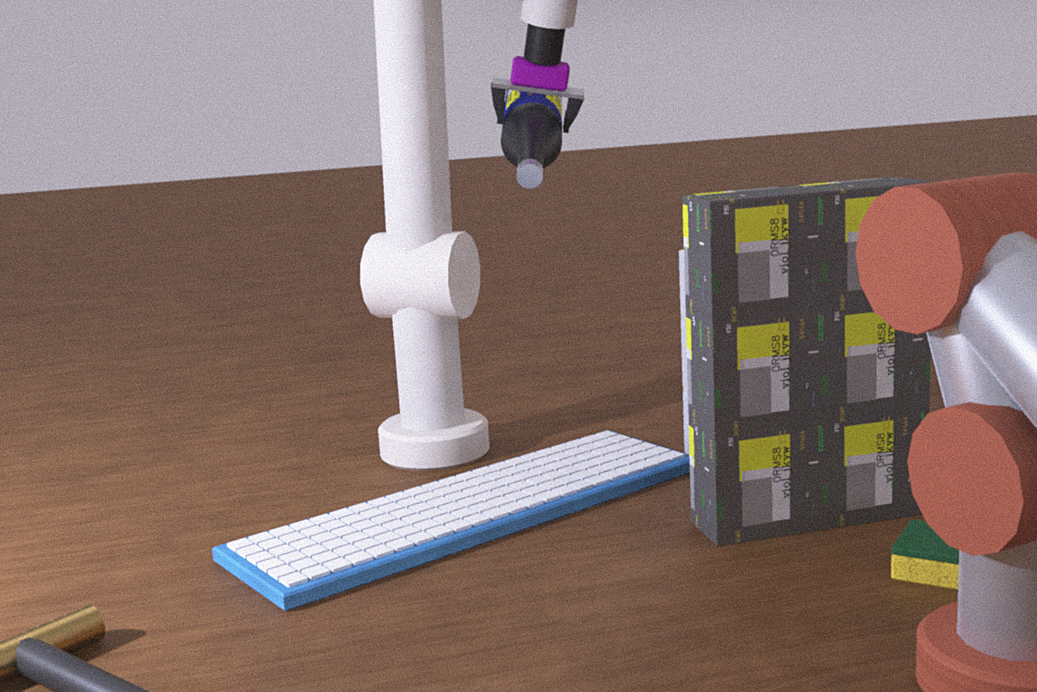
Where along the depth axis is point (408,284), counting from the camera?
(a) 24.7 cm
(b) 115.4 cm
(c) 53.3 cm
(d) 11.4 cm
b
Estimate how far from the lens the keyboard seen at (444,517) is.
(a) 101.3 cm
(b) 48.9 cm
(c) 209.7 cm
a
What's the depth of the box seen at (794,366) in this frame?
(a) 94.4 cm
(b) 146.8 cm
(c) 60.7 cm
a
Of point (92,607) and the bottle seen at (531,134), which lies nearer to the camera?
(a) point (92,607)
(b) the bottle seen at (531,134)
a
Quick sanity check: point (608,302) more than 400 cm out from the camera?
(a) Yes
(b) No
b
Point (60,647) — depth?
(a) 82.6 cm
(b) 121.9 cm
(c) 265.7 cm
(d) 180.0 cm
a
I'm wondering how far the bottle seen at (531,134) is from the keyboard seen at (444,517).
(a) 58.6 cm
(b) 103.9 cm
a
